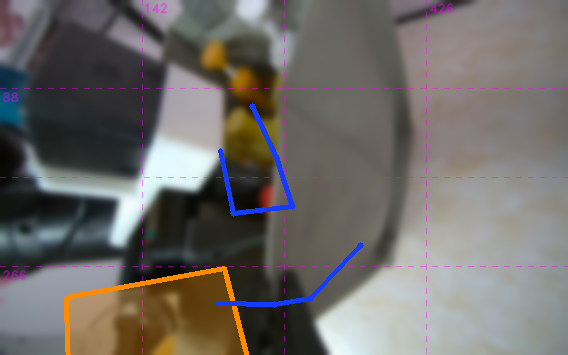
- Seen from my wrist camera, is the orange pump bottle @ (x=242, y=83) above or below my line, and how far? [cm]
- Up 6.8 cm
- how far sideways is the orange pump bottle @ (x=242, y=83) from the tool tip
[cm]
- Left 4.4 cm
